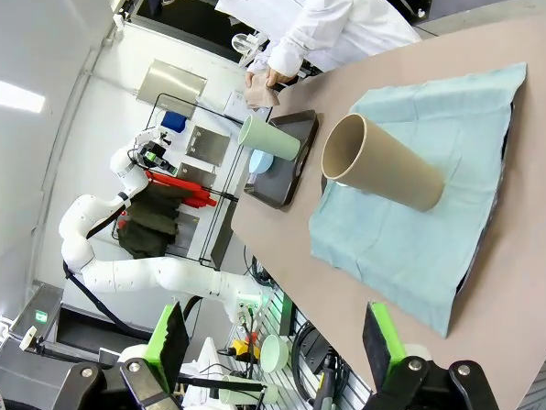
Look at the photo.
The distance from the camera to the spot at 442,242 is 39.1 cm.
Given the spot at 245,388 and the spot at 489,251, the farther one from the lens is the spot at 245,388.
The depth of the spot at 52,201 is 356.9 cm.
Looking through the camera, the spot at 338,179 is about 37.9 cm away.
